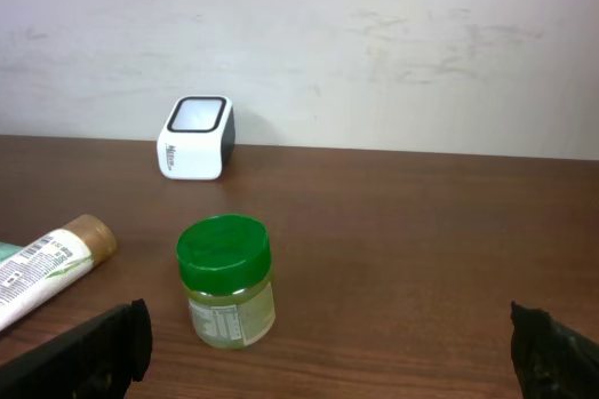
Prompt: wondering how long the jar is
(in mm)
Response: 101

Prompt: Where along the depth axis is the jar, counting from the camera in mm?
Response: 258

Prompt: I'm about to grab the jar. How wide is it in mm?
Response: 60

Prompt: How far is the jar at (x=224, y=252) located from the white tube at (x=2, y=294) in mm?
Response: 191

